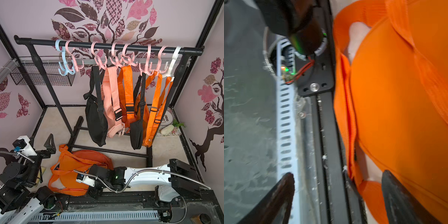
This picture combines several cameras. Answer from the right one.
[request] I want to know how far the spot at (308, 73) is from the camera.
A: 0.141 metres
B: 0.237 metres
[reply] B
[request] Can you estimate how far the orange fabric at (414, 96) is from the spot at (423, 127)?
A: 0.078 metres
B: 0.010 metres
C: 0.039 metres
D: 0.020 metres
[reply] C
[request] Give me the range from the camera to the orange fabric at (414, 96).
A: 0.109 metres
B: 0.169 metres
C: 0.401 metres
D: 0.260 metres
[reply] B
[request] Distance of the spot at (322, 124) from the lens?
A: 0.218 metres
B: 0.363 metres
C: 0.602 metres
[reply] A
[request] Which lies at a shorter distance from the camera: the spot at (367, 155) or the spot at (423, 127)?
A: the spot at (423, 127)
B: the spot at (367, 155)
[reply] A
